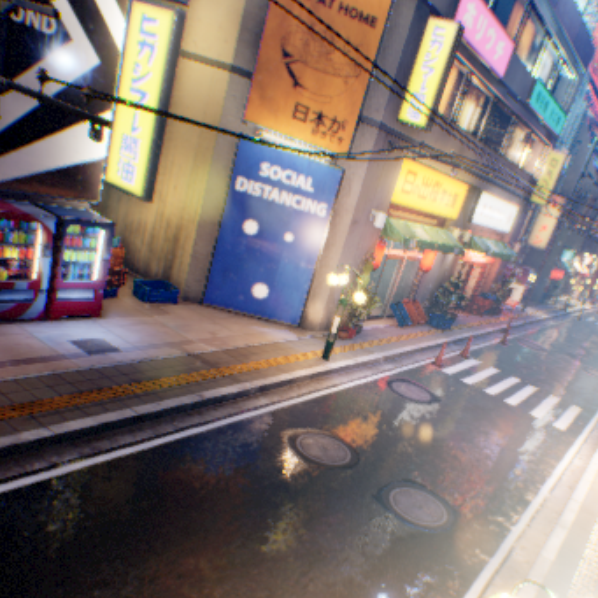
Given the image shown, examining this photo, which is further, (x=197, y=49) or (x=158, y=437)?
(x=197, y=49)

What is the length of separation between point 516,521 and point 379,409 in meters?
4.19

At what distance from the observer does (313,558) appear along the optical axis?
7.11 meters

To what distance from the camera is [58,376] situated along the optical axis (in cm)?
986

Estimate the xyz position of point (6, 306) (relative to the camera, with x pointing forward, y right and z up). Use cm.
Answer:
(1116, -521, -25)

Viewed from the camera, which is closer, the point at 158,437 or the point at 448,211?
the point at 158,437

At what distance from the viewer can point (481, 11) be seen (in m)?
16.6

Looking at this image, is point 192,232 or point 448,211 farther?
point 448,211

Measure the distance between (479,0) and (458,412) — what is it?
448 inches

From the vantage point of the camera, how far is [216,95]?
14.7 metres

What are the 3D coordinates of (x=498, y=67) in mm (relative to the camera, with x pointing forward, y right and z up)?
(18786, 6609, 7387)

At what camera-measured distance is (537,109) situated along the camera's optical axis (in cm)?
2320

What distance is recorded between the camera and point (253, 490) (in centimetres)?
833

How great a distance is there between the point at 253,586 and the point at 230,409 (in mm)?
4537

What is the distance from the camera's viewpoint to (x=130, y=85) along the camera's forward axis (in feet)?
52.5

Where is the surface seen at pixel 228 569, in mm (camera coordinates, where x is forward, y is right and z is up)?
(6606, -843, -3306)

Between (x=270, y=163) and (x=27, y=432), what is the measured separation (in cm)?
899

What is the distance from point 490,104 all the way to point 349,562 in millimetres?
18805

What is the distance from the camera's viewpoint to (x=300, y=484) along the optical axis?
8.77 meters

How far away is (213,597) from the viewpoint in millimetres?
6120

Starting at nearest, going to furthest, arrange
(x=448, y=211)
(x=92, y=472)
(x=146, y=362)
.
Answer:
(x=92, y=472) < (x=146, y=362) < (x=448, y=211)

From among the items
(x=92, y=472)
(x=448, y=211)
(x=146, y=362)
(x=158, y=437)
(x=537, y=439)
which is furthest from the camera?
(x=448, y=211)

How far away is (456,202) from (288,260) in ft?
28.1
